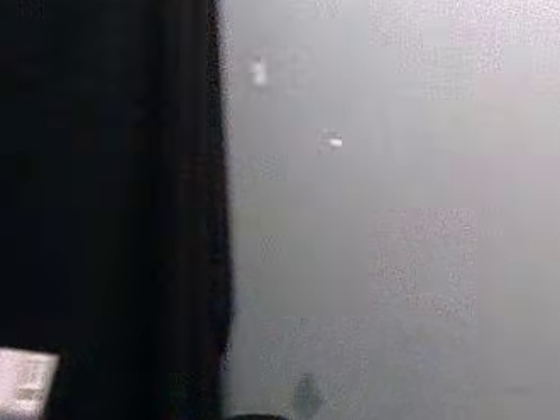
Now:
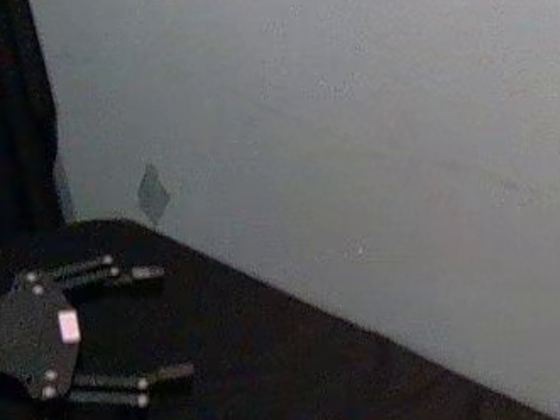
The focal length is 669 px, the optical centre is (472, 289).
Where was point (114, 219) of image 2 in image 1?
[267, 414]
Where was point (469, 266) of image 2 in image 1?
out of view
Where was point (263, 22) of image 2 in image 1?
[426, 265]
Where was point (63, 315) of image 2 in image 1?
out of view
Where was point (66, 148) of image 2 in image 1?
[237, 347]
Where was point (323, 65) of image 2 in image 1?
[478, 307]
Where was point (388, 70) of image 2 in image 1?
[537, 319]
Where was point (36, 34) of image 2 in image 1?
[230, 253]
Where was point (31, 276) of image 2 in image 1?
out of view
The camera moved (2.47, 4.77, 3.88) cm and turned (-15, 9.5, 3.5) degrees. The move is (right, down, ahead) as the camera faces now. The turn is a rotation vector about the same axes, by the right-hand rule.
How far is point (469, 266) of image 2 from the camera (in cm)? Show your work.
Match in image 1: out of view, so can't triangulate
Depth ≈ 54.5 cm
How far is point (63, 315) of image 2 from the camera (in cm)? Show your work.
Match in image 1: out of view, so can't triangulate
Depth ≈ 35.6 cm
